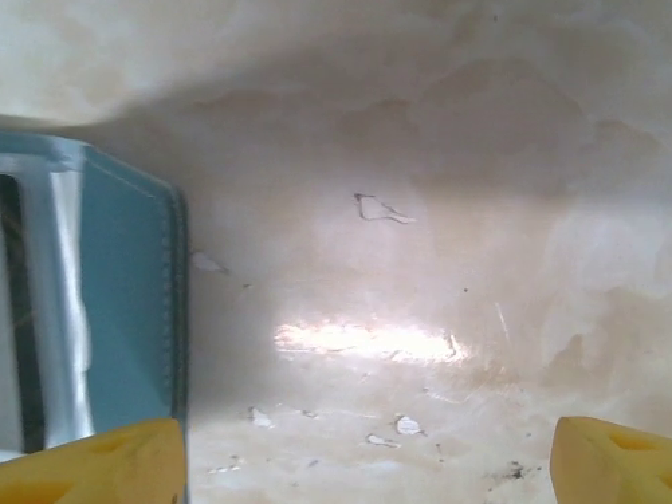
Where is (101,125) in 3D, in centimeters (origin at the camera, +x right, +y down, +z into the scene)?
(-6.4, -3.5, 14.8)

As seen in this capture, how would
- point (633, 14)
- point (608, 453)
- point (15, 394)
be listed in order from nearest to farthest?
point (608, 453) → point (633, 14) → point (15, 394)

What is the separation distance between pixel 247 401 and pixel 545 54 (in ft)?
0.44

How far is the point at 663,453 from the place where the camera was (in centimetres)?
7.2

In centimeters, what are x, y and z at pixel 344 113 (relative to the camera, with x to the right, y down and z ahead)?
(0.2, -3.8, 14.2)

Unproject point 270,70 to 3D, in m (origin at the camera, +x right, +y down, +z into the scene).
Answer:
(-0.017, -0.048, 0.140)

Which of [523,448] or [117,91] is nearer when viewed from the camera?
[117,91]

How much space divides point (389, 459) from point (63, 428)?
10.2 centimetres

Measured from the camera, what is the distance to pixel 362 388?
16.7 centimetres

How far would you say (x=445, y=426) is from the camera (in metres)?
0.17

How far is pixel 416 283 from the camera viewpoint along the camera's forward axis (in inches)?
6.12

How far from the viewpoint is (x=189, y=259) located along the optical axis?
0.16 m

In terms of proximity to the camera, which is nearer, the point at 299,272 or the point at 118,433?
the point at 118,433

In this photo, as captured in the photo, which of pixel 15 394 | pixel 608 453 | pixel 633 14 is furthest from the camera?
pixel 15 394

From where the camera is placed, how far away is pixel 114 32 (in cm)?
14.0

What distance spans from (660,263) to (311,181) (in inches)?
4.11

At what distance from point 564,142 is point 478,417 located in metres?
0.09

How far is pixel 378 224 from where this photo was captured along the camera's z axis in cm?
15.1

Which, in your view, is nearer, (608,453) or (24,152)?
(608,453)

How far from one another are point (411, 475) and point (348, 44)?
0.447 feet

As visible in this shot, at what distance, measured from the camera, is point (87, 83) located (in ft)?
0.47

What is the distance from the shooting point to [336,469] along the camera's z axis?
17.6 centimetres

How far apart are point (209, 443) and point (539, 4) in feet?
0.54
